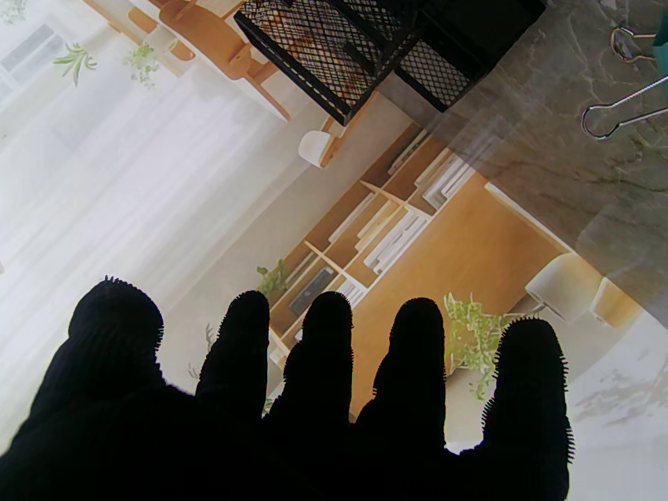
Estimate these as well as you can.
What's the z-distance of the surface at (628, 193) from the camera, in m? 0.299 metres
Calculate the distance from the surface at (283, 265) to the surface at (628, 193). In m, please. 0.358 metres
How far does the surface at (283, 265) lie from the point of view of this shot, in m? 0.502 metres
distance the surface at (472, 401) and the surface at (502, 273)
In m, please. 0.174 metres
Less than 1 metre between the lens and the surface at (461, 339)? yes
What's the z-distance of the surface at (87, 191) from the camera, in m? 0.508 metres
